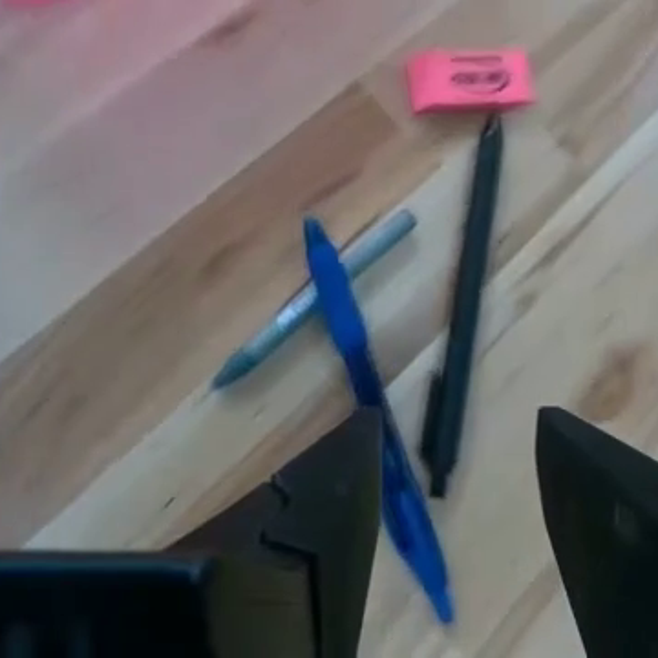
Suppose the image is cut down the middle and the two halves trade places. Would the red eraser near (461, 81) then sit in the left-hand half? Yes.
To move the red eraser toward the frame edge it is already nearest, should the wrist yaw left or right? Left.
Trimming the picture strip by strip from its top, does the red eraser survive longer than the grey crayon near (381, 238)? No.
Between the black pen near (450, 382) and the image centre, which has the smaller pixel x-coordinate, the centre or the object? The centre.
